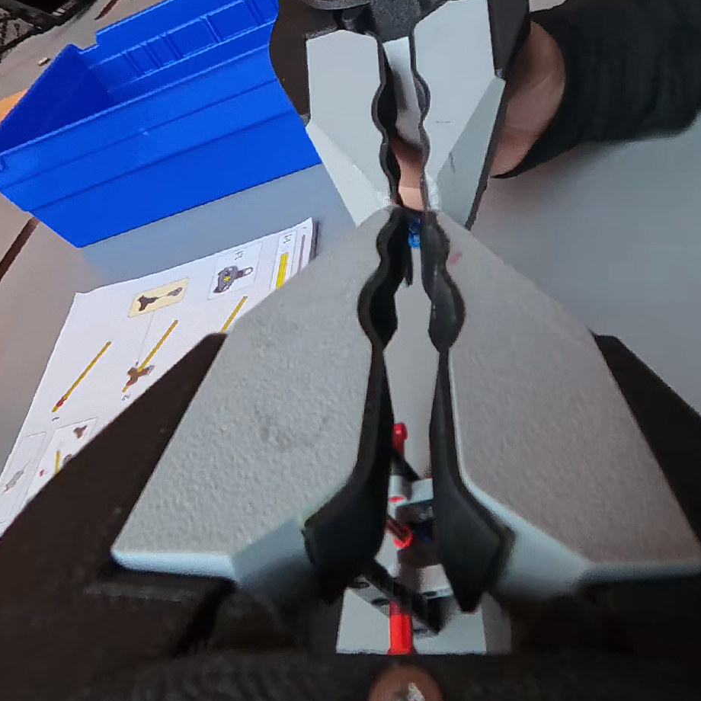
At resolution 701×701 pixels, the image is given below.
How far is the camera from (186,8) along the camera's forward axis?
0.558 meters

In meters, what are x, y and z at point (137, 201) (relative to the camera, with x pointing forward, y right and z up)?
(0.499, -0.166, 0.124)

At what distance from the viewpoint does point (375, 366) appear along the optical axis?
3.75 inches

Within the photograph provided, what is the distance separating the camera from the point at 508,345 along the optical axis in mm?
92

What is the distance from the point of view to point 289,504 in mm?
74

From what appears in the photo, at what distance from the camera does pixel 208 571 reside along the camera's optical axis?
0.226 feet

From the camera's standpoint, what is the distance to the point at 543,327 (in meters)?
0.095

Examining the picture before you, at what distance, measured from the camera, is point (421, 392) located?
0.295 metres

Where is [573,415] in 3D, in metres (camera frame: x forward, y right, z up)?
(0.081, 0.030, -0.008)

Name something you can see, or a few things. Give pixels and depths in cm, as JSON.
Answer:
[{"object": "blue bin", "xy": [156, 116], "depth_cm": 42.9}]

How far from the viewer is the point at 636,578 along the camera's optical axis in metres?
0.064
